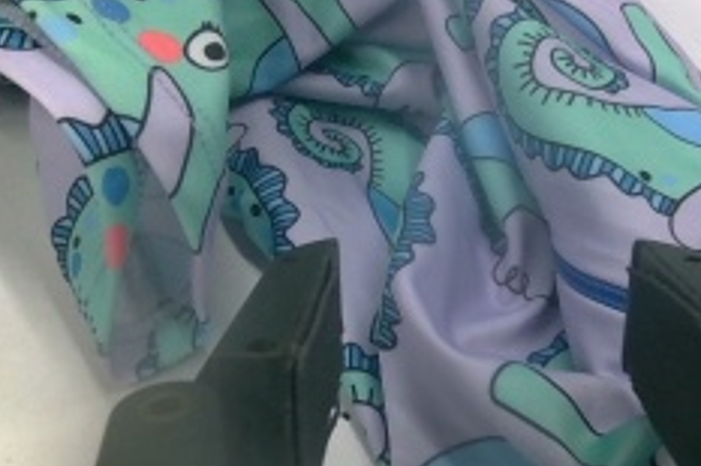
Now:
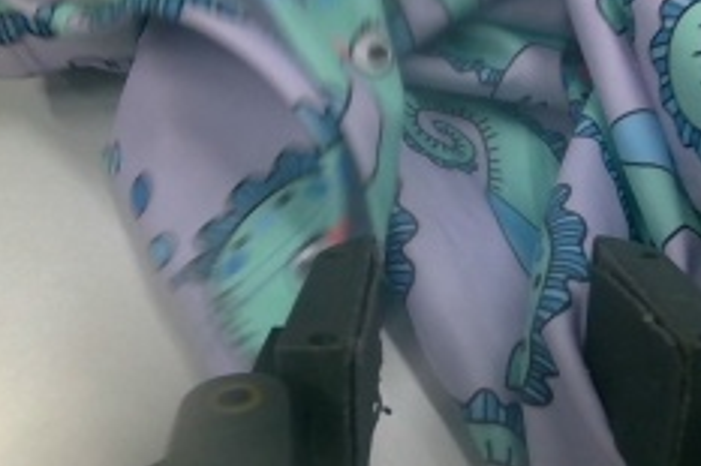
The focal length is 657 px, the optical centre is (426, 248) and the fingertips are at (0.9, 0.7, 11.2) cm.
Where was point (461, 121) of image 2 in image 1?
[351, 129]
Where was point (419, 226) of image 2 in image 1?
[300, 214]
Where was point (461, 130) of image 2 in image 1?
[350, 137]
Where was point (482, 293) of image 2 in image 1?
[353, 265]
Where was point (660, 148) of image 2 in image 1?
[500, 145]
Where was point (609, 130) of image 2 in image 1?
[460, 130]
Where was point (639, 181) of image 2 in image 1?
[484, 172]
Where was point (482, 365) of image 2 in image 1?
[351, 325]
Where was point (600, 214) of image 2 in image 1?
[450, 197]
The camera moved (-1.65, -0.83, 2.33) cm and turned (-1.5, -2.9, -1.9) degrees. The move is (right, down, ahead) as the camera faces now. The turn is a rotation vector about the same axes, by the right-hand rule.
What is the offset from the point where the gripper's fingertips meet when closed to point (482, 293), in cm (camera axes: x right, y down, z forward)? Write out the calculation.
In image 1: (353, 265)
Lens distortion: small
Without the rotation = (353, 265) rotated by (1.5, 2.9, 1.9) degrees = (386, 246)
Parallax in x = 386 - 482 = -96 px
Pixels from centre = 386 - 426 = -40 px
Depth = (focal length × move right - pixels from centre × move ahead) / parallax = (657 × (-1.65) - (-40) × 2.33) / (-96) = (-1084.05 - (-93.2)) / (-96) = -990.85 / (-96) = 10.3 cm
Right of the camera = (x - centre x) × depth / focal length = (482 - 426) × 10.3 / 657 = 0.9 cm
Down from the camera = (y - centre y) × depth / focal length = (293 - 248) × 10.3 / 657 = 0.7 cm
From the fingertips = (right, down, depth) - fingertips = (0.9, 0.7, 10.3) - (0.9, 0.7, 11.2) = (0.0, 0.0, -0.9) cm
Would closing now pinch that exact spot? yes
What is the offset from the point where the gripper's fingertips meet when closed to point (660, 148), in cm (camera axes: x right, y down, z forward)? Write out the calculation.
In image 1: (500, 145)
Lens distortion: small
Without the rotation = (500, 145) rotated by (1.5, 2.9, 1.9) degrees = (538, 130)
Parallax in x = 538 - 660 = -122 px
Pixels from centre = 538 - 426 = 112 px
Depth = (focal length × move right - pixels from centre × move ahead) / parallax = (657 × (-1.65) - 112 × 2.33) / (-122) = (-1084.05 - 260.96) / (-122) = -1345.01 / (-122) = 11.0 cm
Right of the camera = (x - centre x) × depth / focal length = (660 - 426) × 11.0 / 657 = 3.9 cm
Down from the camera = (y - centre y) × depth / focal length = (148 - 248) × 11.0 / 657 = -1.7 cm
From the fingertips = (right, down, depth) - fingertips = (3.9, -1.7, 11.0) - (0.9, 0.7, 11.2) = (3.0, -2.4, -0.2) cm
Would closing now pinch that exact spot? no
